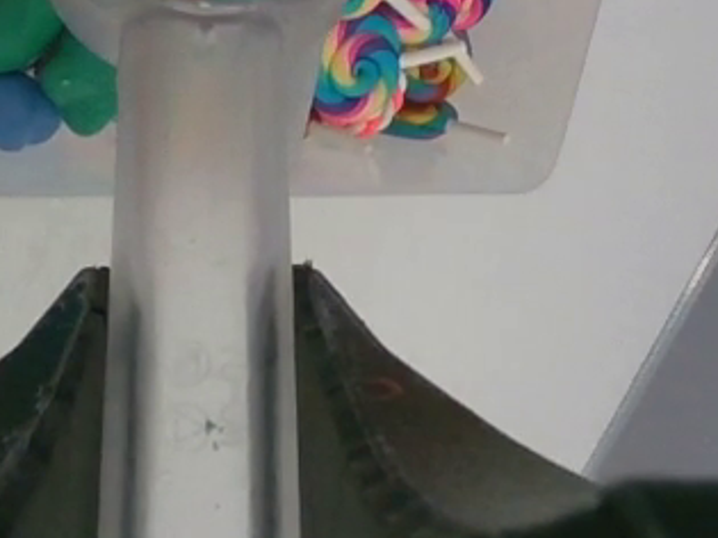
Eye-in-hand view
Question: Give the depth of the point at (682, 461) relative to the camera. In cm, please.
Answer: 44.4 centimetres

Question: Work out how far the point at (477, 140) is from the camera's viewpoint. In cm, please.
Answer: 25.8 centimetres

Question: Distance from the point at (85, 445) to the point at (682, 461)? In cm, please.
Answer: 38.9 centimetres

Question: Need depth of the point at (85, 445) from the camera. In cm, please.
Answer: 9.5 centimetres

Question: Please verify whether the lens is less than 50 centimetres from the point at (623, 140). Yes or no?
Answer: Yes

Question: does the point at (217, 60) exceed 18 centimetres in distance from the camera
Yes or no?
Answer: No

